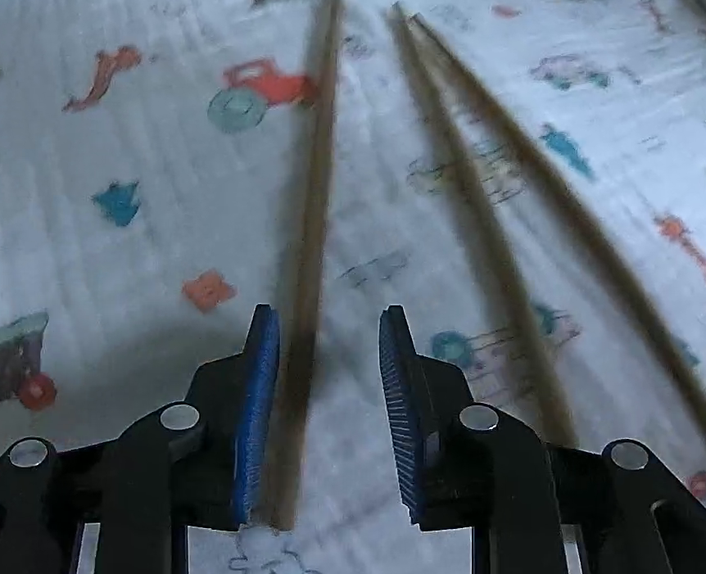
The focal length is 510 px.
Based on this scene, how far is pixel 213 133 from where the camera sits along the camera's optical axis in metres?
0.166

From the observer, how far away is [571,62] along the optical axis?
0.232m

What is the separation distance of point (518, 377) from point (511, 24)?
0.650 feet

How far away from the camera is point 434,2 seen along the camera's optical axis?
236mm

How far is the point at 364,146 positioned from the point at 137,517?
145mm

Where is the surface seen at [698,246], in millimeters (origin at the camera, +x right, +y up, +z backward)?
(151, 11, -183)

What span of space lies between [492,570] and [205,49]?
0.669 ft

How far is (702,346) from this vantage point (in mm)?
159

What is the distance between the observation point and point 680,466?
0.135m

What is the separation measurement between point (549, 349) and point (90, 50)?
0.693ft

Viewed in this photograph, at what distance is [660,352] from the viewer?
0.503 ft

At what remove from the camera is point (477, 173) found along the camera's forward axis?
174 mm

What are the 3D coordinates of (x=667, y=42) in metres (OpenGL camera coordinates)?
(0.229, 0.161, -0.277)

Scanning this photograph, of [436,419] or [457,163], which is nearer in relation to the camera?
[436,419]

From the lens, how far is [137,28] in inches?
7.39

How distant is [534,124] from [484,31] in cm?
7.1

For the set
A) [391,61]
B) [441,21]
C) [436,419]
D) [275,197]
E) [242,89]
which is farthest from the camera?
[441,21]

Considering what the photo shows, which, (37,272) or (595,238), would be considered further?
(595,238)

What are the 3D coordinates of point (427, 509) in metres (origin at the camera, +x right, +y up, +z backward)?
(0.011, -0.033, -0.069)

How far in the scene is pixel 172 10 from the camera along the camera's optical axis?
0.197m

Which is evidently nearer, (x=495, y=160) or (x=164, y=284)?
(x=164, y=284)

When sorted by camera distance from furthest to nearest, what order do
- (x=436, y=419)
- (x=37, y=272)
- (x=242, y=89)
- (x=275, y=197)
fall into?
(x=242, y=89) → (x=275, y=197) → (x=37, y=272) → (x=436, y=419)

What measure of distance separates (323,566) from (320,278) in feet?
0.265
